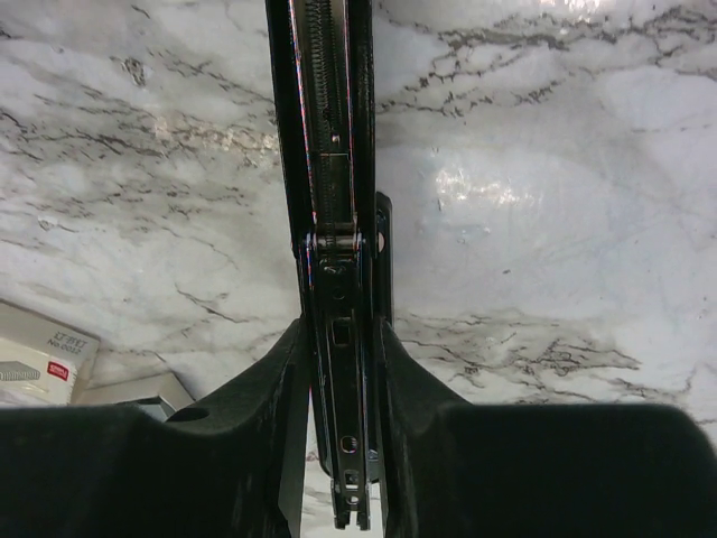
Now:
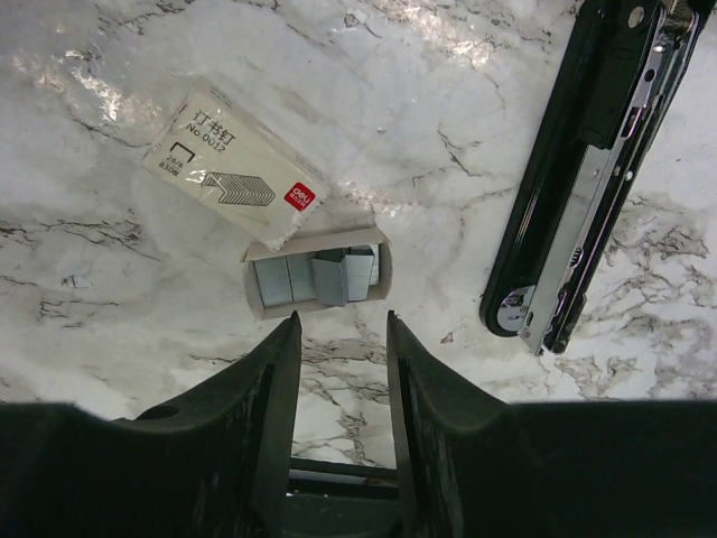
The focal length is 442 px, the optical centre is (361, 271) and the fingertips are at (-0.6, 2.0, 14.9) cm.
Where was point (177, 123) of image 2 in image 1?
out of view
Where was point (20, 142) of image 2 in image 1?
out of view
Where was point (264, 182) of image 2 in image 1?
[24, 363]
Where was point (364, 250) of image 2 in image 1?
[152, 399]
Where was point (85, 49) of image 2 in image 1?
out of view
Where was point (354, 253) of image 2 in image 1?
[144, 403]
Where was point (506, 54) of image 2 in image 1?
[202, 217]
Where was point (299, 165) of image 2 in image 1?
[48, 346]
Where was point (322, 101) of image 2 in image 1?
[64, 286]
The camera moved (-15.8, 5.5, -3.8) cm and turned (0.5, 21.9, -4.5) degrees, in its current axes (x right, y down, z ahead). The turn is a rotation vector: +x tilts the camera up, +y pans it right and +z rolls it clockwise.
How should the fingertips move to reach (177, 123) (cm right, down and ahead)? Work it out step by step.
Match in image 1: out of view, so can't triangulate
Depth ≈ 13.1 cm
Right of the camera = (x - centre x) · depth / focal length = (177 - 361) · 13.1 / 442 = -5.5 cm
Down from the camera = (y - centre y) · depth / focal length = (123 - 271) · 13.1 / 442 = -4.4 cm
From the fingertips = (right, down, depth) - fingertips = (-5.5, -4.4, 13.1) - (-0.6, 2.0, 14.9) = (-4.9, -6.4, -1.8) cm
Would closing now pinch that exact spot? no
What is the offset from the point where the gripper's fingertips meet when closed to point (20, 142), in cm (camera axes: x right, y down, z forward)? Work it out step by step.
Match in image 1: out of view, so can't triangulate
Depth ≈ 13.9 cm
Right of the camera ≈ -10.9 cm
Down from the camera ≈ -4.1 cm
From the fingertips = (right, down, depth) - fingertips = (-10.9, -4.1, 13.9) - (-0.6, 2.0, 14.9) = (-10.3, -6.1, -1.0) cm
Would closing now pinch that exact spot? no
